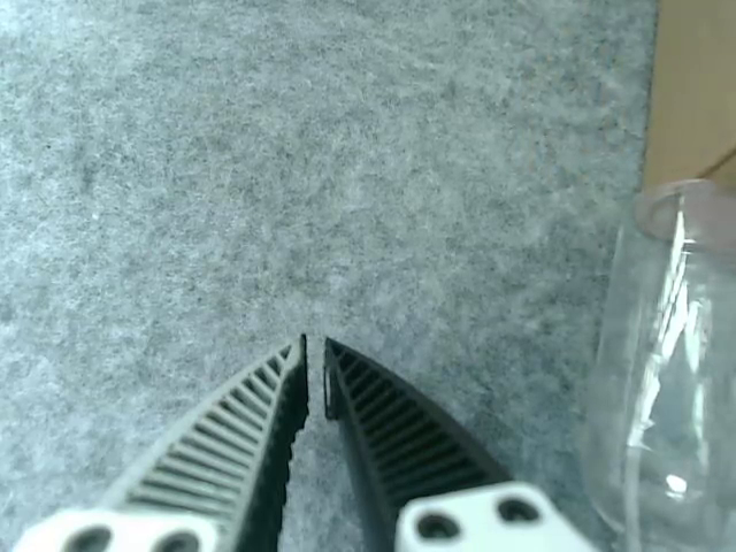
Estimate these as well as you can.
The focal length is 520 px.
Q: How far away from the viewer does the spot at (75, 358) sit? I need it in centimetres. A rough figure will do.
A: The depth is 16 cm.
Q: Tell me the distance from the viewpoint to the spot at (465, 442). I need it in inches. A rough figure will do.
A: Looks like 4 in.
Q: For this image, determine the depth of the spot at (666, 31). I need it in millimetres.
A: 190 mm, roughly.
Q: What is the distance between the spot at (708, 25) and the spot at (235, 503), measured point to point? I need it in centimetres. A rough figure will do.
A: Straight line: 18 cm.
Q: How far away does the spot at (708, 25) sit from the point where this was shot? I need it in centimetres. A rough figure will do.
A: Looks like 16 cm.
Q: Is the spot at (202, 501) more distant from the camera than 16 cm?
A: no
